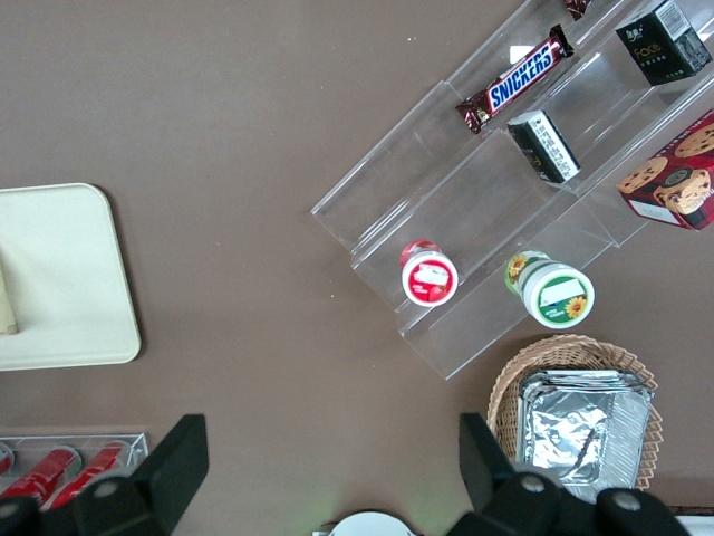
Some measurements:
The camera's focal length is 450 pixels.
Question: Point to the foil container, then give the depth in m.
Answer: column 579, row 430, 0.60 metres

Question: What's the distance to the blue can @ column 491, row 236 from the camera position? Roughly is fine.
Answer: The camera can't see the blue can from here.

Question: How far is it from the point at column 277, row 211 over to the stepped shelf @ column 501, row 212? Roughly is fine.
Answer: 0.30 metres

